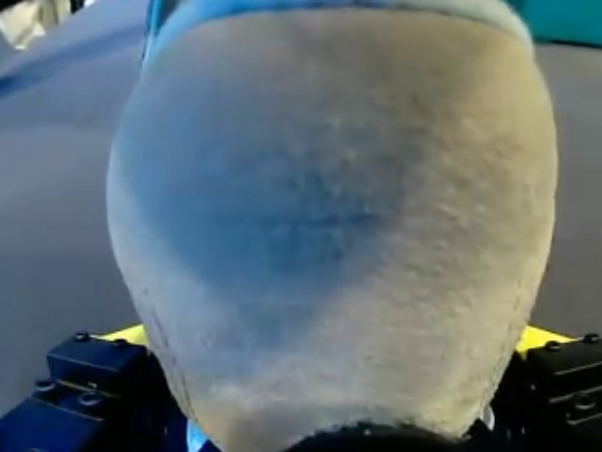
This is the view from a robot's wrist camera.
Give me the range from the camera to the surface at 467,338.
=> 5.5 centimeters
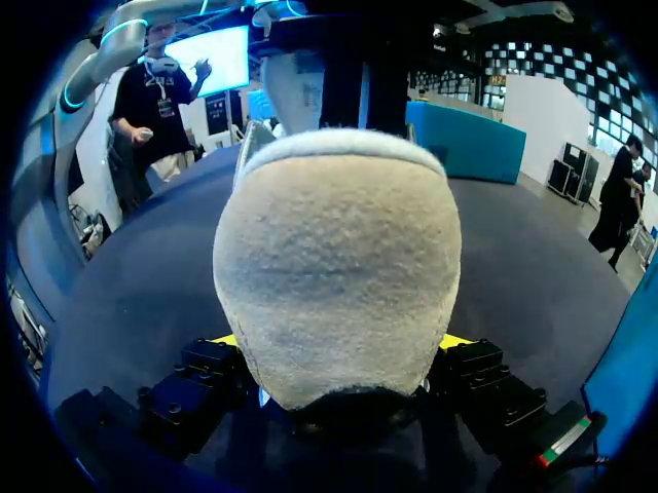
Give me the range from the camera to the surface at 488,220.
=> 24.9 centimeters
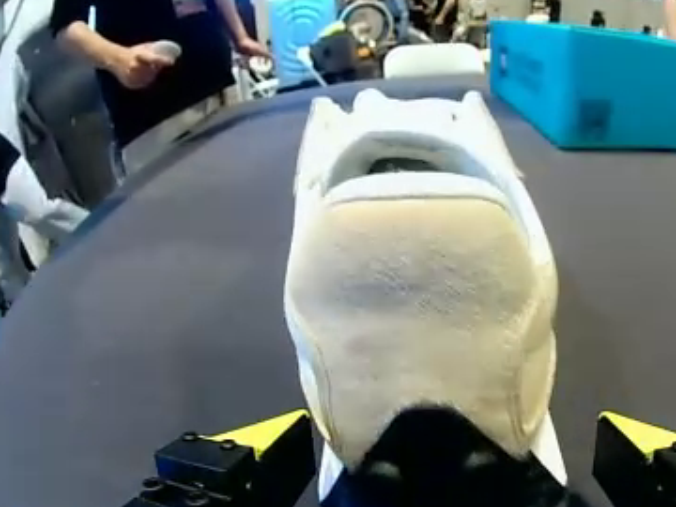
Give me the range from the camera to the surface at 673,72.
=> 29.5 centimeters
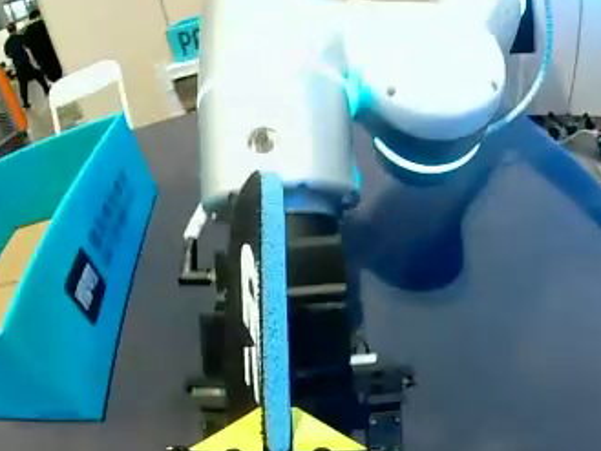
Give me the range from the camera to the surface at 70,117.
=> 190.2 centimeters
